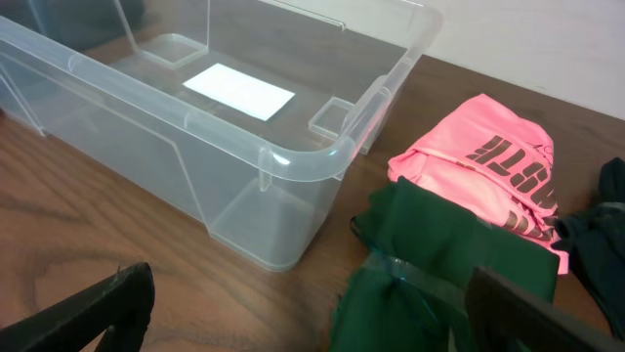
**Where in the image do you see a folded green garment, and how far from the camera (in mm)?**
column 440, row 264, 210 mm

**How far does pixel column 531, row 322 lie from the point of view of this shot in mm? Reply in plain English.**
68 mm.

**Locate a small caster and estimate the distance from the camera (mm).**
I can't tell, because I don't see any small caster.

